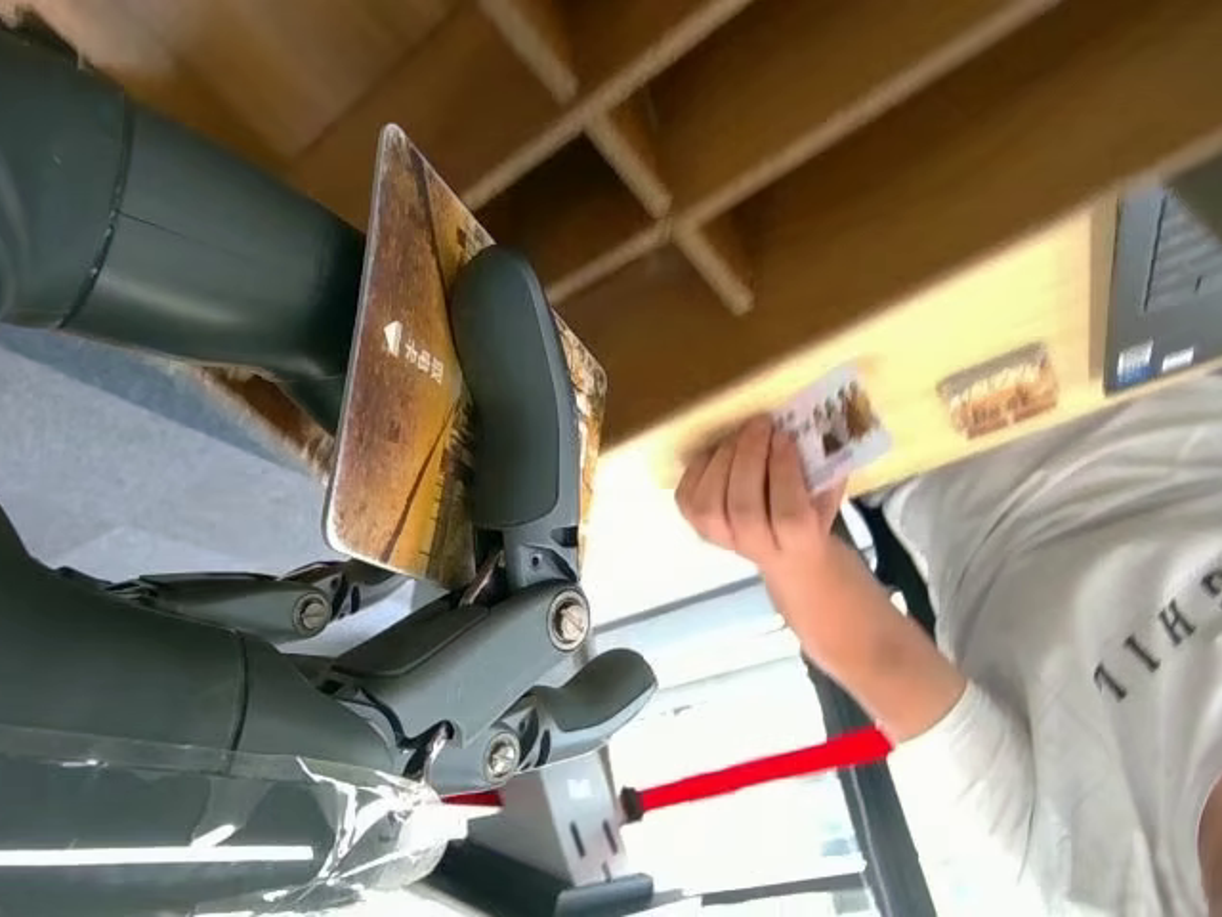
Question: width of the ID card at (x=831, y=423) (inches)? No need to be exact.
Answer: roughly 2 in

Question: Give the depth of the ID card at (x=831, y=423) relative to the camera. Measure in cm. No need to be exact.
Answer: roughly 45 cm

